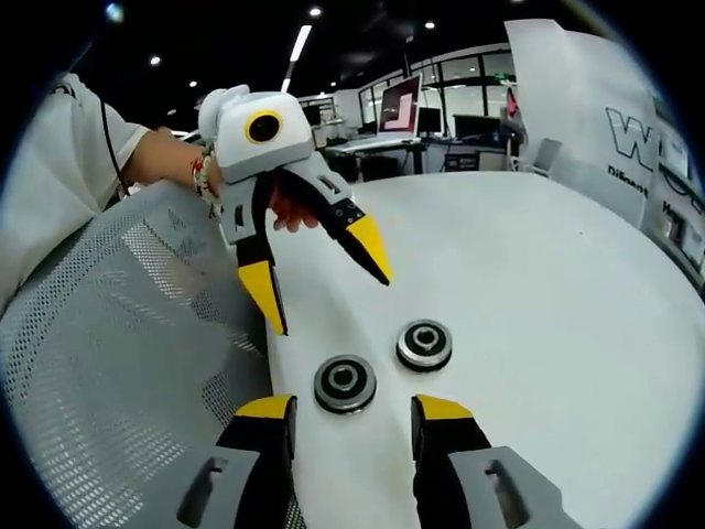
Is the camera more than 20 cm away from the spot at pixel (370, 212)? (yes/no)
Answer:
Yes.
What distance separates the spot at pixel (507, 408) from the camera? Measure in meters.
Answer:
0.122
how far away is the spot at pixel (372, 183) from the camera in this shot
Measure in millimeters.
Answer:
608
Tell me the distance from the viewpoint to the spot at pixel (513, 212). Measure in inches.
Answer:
15.2
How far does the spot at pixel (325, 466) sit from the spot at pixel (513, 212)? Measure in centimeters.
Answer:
51.8
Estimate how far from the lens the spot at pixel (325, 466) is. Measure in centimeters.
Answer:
11.2
